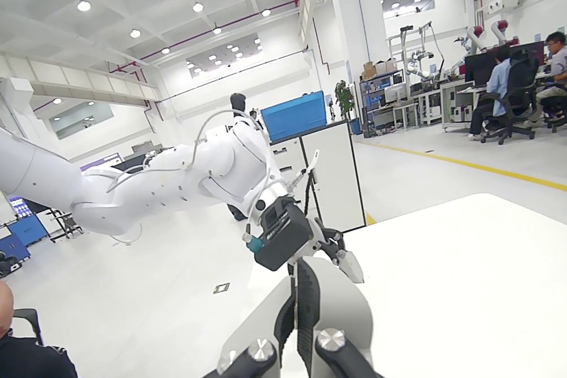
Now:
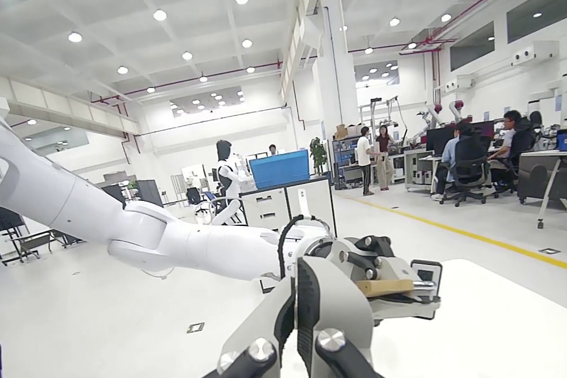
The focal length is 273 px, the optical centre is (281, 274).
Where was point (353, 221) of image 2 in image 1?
[383, 171]
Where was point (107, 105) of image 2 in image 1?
[125, 74]
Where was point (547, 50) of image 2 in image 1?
out of view
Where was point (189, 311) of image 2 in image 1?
[215, 272]
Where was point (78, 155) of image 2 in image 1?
[105, 130]
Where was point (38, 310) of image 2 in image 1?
[83, 280]
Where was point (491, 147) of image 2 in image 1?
[541, 72]
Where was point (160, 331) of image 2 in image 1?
[189, 293]
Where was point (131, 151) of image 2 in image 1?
[154, 119]
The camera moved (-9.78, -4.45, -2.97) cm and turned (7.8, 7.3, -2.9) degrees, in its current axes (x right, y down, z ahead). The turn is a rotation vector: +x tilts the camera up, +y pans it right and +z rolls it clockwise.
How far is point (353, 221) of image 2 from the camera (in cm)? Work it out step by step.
Same point in image 1: (383, 171)
Lens distortion: small
Corrected for the turn = (383, 171) rotated by (-7.8, -7.3, 2.9) degrees = (346, 219)
Parallax in x = 346 - 353 = -7 px, too small to triangulate
Estimated depth ≈ 414.6 cm
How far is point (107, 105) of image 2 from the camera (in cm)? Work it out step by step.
Same point in image 1: (125, 74)
Lens distortion: too large to triangulate
Estimated depth ≈ 595.4 cm
